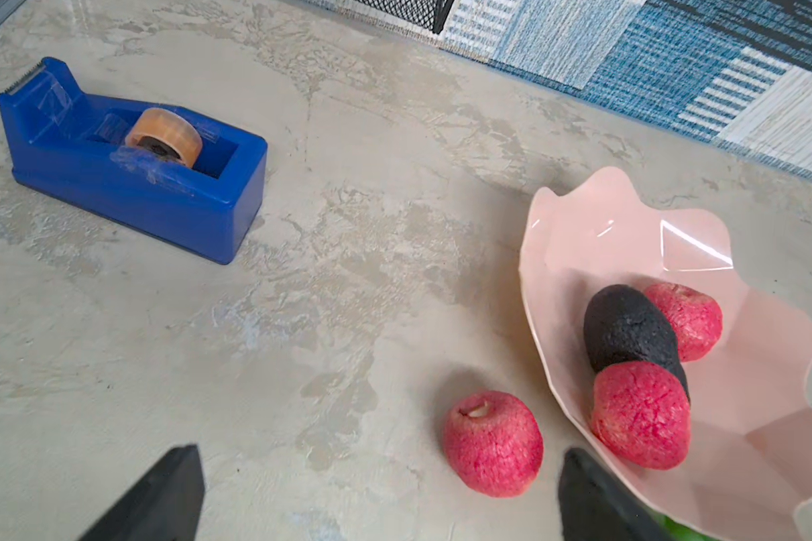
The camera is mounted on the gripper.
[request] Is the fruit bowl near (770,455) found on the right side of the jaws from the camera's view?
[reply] yes
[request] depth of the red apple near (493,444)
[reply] 9.6 in
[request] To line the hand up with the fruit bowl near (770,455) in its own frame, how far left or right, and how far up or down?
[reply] 10.5 in right, then 7.2 in down
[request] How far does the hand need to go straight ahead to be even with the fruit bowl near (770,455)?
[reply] 5.5 in
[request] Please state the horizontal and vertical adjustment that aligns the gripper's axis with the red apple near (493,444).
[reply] 2.5 in right, then 4.9 in down
